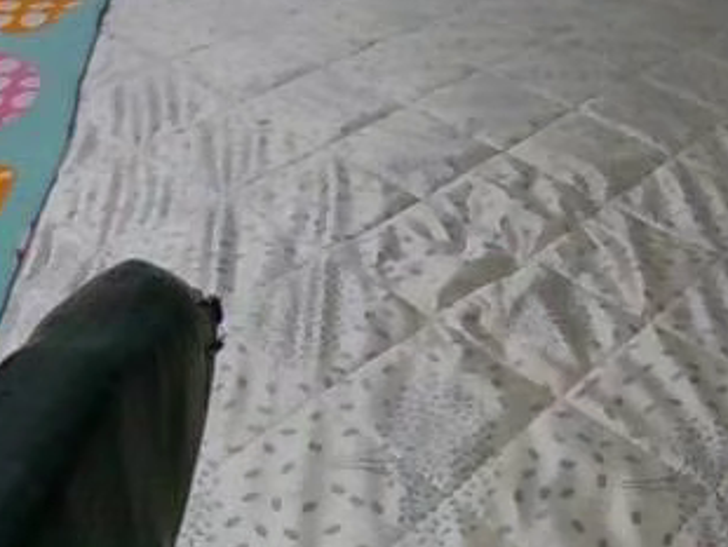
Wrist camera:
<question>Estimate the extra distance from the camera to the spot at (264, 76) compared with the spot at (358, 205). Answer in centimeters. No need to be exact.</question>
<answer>14cm</answer>
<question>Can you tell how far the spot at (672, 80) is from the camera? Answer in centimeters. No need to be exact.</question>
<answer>84cm</answer>
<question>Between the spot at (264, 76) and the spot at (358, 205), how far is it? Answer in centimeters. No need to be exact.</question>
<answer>20cm</answer>
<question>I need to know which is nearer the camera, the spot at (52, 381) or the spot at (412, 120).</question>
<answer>the spot at (52, 381)</answer>
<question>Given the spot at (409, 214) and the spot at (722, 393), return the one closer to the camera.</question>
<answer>the spot at (722, 393)</answer>
